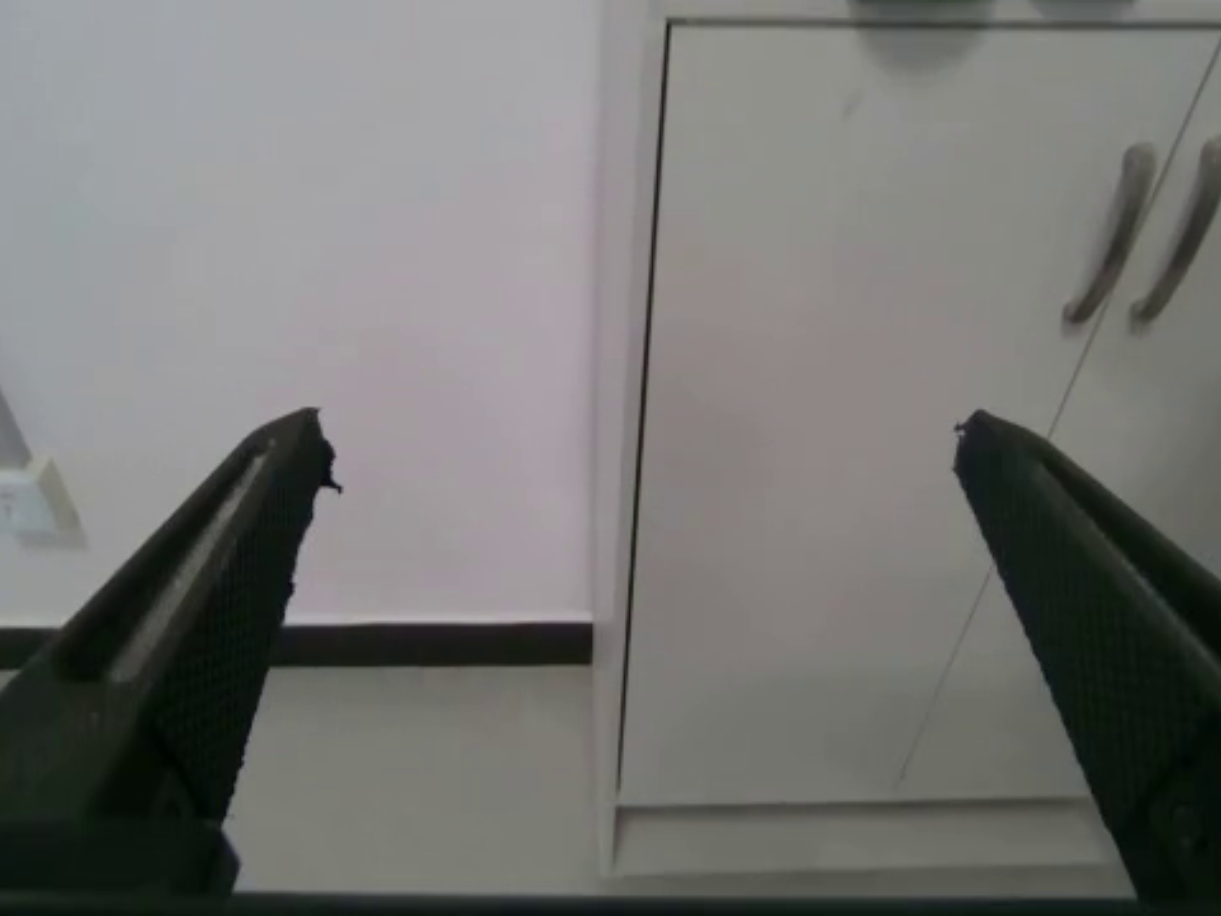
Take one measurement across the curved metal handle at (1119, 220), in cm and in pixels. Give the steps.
Actual span ≈ 9.9 cm
Edges: (1081, 320), (1149, 145)
Span in pixels = √((1149 − 1081)² + (320 − 145)²) = 188 px
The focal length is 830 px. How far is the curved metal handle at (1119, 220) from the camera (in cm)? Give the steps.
Depth = focal length × actual span / span in pixels = 830 × 9.9 / 188 = 43.7 cm
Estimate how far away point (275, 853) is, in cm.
90.6
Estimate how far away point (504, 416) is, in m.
0.87
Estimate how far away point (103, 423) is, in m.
0.86
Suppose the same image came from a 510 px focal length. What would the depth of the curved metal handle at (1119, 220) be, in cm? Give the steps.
Depth = focal length × actual span / span in pixels = 510 × 9.9 / 188 = 26.9 cm
